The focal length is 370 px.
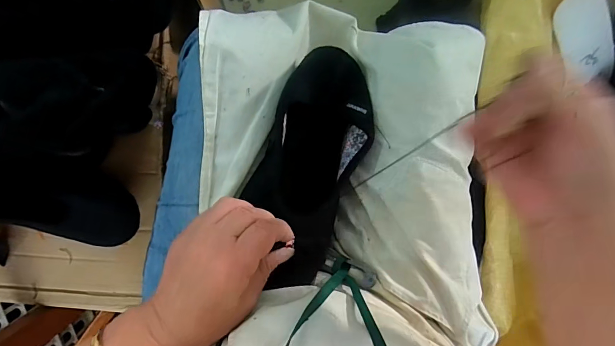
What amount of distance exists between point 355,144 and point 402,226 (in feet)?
0.30

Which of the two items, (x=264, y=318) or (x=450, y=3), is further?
(x=450, y=3)

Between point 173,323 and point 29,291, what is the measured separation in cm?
41.7

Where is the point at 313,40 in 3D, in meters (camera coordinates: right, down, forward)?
(0.007, -0.154, 0.426)

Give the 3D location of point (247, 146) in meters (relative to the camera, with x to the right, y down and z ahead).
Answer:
(-0.057, -0.026, 0.351)

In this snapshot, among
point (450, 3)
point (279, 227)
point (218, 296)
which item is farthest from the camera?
point (450, 3)

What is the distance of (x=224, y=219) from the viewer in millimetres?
283

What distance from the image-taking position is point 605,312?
0.735 ft

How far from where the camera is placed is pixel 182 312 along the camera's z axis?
0.872ft

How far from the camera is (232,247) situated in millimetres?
268

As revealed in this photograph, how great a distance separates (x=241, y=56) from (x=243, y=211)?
0.15 m

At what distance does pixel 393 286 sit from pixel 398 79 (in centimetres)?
20.1

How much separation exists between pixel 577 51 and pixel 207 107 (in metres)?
0.64

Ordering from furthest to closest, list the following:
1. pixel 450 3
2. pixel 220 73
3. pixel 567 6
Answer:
1. pixel 450 3
2. pixel 567 6
3. pixel 220 73

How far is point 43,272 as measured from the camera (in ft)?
1.75

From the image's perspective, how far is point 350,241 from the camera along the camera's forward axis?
390 millimetres

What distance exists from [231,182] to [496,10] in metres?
0.46

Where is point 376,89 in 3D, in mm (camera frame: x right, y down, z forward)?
(68, -82, 363)

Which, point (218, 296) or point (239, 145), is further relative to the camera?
point (239, 145)

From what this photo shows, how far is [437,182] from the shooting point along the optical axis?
0.35 meters

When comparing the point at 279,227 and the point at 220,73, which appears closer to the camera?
the point at 279,227

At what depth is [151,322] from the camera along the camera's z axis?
269 mm

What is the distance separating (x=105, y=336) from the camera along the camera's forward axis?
268mm
